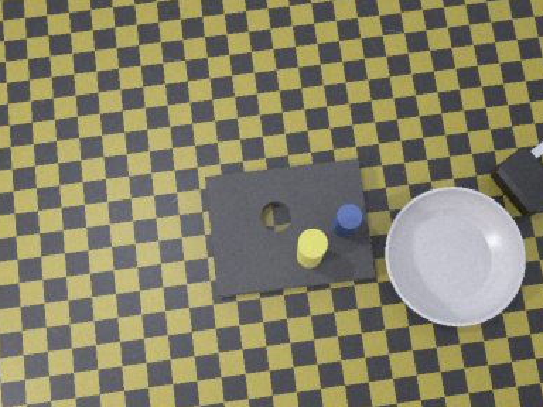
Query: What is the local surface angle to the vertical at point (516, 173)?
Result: 89 deg.
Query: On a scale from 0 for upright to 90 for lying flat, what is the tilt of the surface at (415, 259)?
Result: 90 deg.
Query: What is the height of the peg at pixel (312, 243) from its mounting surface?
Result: 6 centimeters.
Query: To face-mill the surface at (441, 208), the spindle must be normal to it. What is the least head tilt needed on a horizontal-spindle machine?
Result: 52 deg.
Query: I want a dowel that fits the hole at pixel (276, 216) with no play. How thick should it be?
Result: 2 centimeters.
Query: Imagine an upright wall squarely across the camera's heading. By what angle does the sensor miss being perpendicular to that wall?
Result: 11 deg.
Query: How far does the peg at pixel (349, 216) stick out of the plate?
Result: 4 centimeters.
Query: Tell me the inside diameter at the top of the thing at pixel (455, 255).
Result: 8 centimeters.
